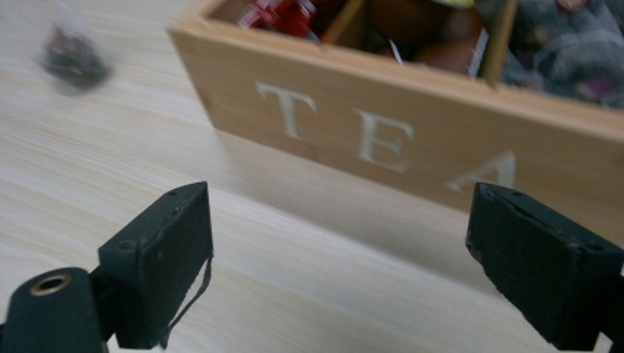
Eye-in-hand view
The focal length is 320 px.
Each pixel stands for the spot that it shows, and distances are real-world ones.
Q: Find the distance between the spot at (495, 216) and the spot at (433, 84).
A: 0.060 meters
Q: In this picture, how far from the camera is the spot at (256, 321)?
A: 0.151 meters
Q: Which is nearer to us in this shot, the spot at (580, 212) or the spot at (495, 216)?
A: the spot at (495, 216)
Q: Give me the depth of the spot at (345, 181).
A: 0.190 meters
